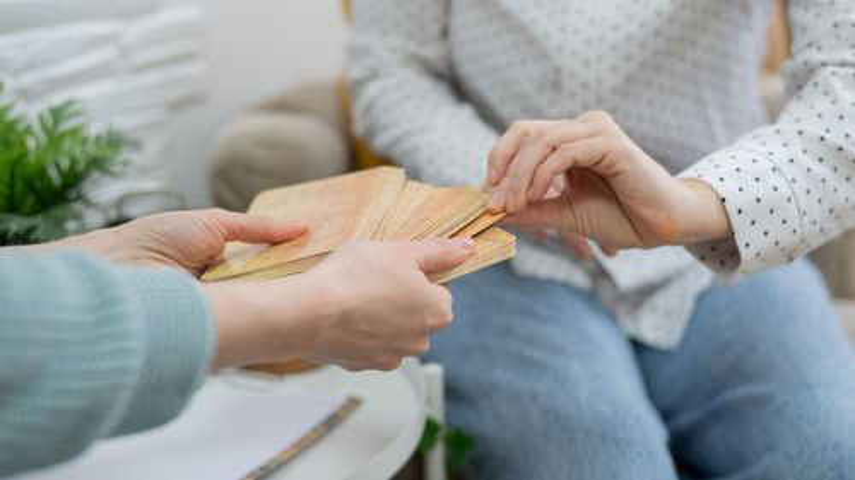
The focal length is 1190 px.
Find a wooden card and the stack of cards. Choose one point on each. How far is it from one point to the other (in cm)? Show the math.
Wooden card: pixel (322, 216), depth ≈ 67.4 cm
Stack of cards: pixel (366, 222), depth ≈ 64.7 cm
Offset in the image plane ≈ 2.7 cm
Depth offset = 67.4 − 64.7 = 2.7 cm
Total distance = √(offset in the image plane² + depth offset²) = √(2.7² + 2.7²) = 3.8 cm
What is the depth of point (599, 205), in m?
0.690
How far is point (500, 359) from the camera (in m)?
0.774
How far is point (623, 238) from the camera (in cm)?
69.2
